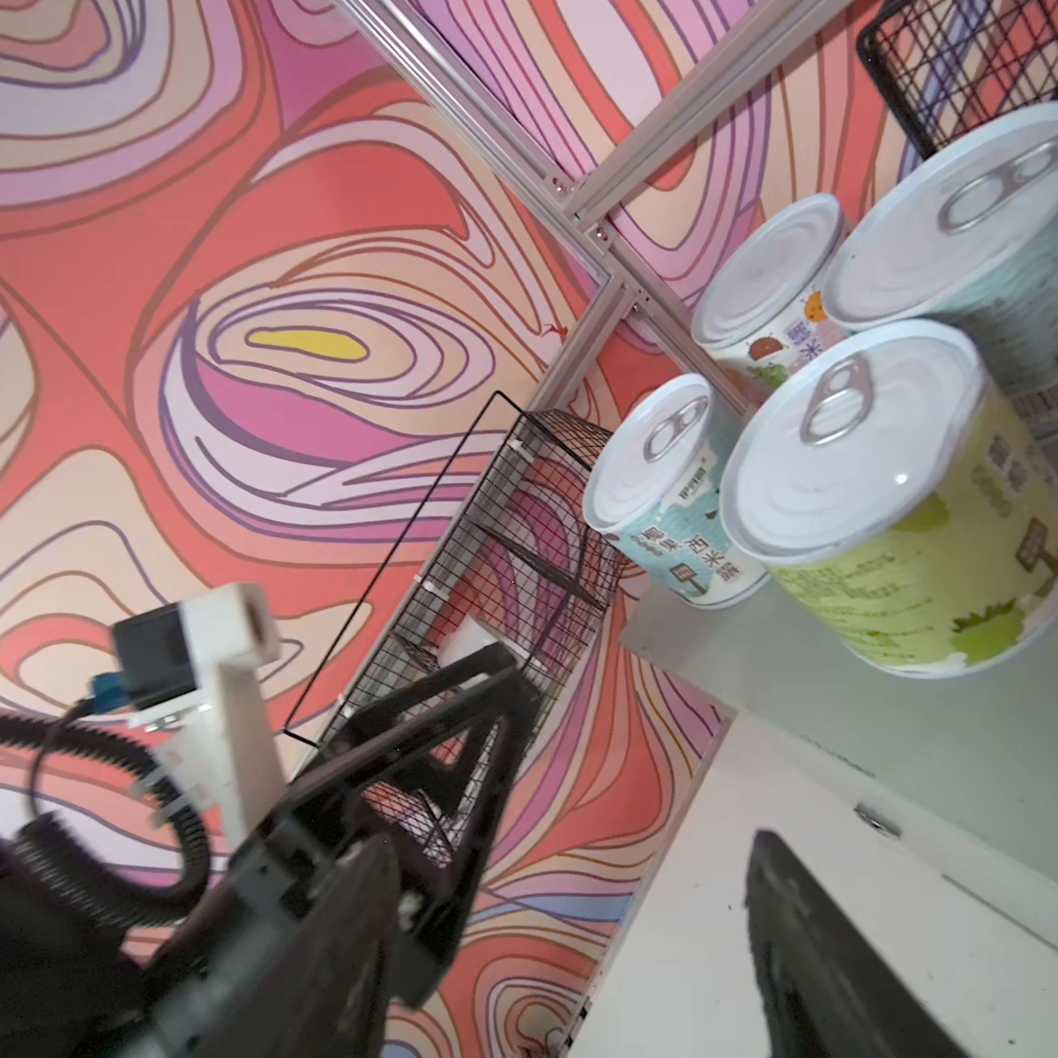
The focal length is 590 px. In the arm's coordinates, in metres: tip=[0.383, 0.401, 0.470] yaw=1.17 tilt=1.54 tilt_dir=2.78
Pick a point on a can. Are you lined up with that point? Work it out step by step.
Can: at (904, 509)
Spot straight below the gripper: below the image
Offset right in the image ≈ 0.075 m
Offset up in the image ≈ 0.062 m
Image right, in the arm's axes = (cos(yaw), sin(yaw)) = (cos(1.17), sin(1.17)) = (0.390, 0.921)
Image up, in the arm's axes = (-sin(yaw), cos(yaw)) = (-0.921, 0.390)
Move = offset right × image right + offset up × image up = 0.075 × (0.390, 0.921) + 0.062 × (-0.921, 0.390) = (-0.028, 0.093) m
Goal = tip + move = (0.383, 0.401) + (-0.028, 0.093) = (0.355, 0.494) m
Distance to move = √((-0.028)² + 0.093²) = 0.097 m
Lined up (within 0.02 m)? 0.097 ≥ 0.02, so no
